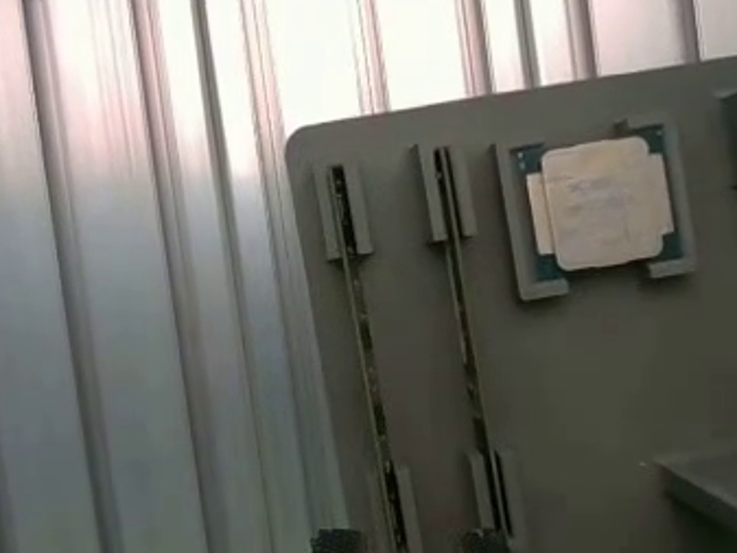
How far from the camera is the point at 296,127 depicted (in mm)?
317

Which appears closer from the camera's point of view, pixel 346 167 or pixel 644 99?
pixel 346 167

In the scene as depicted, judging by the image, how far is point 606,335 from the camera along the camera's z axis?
316 millimetres

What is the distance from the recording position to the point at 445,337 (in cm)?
31.3

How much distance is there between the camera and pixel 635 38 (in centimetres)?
32.5

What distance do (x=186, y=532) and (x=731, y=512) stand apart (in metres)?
0.189

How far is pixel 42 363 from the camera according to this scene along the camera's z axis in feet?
1.039

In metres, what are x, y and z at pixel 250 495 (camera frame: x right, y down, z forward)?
(-0.044, 0.082, 0.320)

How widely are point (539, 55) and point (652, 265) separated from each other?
0.291ft

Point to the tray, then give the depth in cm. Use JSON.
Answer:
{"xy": [619, 416], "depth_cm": 31.7}

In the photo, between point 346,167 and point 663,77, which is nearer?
point 346,167

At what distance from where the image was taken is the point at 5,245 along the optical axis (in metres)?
0.316

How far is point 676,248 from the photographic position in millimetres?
307

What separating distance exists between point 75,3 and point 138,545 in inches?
8.00

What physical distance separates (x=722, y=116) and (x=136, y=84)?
0.216 m

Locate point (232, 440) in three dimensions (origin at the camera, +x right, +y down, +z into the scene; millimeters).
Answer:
(-51, 61, 320)

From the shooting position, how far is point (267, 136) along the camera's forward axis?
0.321 m
